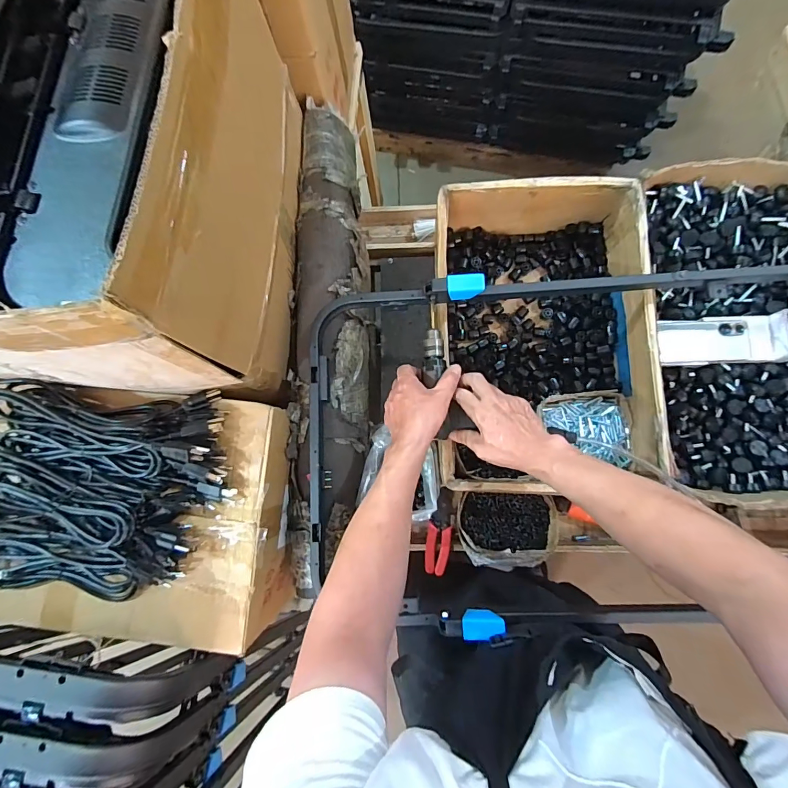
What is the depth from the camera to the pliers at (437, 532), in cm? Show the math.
Opposite edges: (444, 487), (436, 576)
True size across the view ≈ 17.6 cm
Size in pixels = √((444 − 436)² + (576 − 487)²) = 89 px
Focal length ≈ 410 px
Depth = focal length × true size / size in pixels = 410 × 17.6 / 89 = 81.1 cm
